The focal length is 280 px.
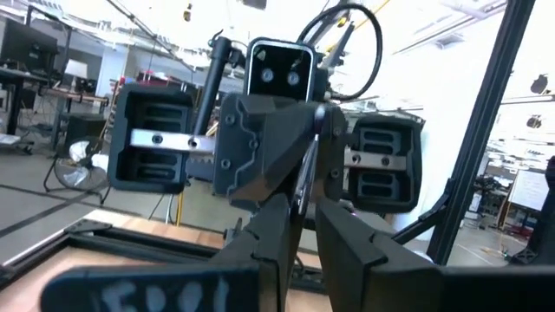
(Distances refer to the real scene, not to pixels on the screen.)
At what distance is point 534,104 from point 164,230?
4932mm

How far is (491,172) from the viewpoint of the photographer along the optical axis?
14.342 feet

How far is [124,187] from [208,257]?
0.462 meters

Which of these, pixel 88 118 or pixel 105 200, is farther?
pixel 88 118

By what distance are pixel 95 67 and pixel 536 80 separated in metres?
6.275

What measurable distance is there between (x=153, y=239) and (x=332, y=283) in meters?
0.570

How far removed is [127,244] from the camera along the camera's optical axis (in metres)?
0.526

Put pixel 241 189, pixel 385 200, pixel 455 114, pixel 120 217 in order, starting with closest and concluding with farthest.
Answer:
pixel 241 189 → pixel 385 200 → pixel 120 217 → pixel 455 114

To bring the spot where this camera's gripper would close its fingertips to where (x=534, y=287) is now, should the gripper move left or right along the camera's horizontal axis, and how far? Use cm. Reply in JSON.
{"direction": "right", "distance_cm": 2.4}

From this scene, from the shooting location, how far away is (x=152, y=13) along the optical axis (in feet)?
14.411

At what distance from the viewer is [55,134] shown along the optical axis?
3432 mm

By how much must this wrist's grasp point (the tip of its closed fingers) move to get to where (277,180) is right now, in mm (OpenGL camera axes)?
(-11, 9, -14)

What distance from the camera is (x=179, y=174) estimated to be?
0.164 m

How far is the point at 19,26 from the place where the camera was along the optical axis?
2.984 m

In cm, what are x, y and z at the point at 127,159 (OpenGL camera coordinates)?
(-8.7, 0.0, -15.8)

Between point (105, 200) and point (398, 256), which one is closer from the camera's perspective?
point (398, 256)

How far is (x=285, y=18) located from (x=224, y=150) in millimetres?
4912

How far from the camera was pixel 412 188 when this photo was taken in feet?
0.587

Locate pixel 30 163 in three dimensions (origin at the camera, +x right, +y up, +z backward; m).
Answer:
(-2.667, -0.051, -2.971)

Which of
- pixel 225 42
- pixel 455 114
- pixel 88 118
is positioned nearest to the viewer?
pixel 225 42

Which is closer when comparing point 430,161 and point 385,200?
point 385,200

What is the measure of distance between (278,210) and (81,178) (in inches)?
120.91

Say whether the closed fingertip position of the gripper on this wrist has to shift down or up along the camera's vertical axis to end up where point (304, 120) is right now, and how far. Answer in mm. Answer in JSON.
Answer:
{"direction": "up", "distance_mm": 32}

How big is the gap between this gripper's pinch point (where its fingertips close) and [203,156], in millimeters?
80

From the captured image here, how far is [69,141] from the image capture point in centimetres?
294.3

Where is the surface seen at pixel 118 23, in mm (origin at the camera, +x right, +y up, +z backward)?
(-2545, 2124, -4376)

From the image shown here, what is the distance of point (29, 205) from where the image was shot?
2.167 meters
